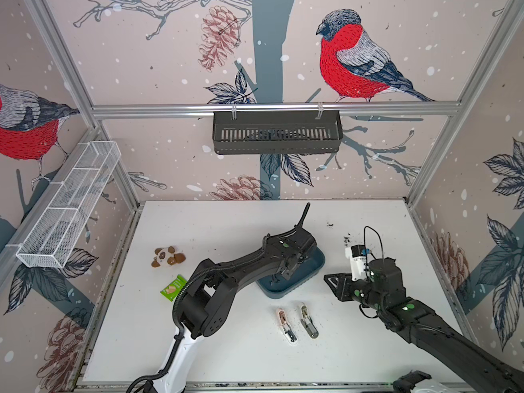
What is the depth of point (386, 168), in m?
1.158
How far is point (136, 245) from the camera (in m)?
1.110
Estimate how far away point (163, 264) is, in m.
1.019
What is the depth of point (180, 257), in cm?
105.4
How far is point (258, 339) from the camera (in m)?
0.874
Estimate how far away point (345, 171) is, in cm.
117.2
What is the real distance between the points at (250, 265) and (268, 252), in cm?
8.2
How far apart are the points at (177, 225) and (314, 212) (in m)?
0.558
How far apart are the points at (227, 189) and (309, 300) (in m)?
0.577
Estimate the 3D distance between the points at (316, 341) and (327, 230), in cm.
44.6
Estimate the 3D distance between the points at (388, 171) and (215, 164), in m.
0.696
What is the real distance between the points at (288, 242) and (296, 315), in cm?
26.8
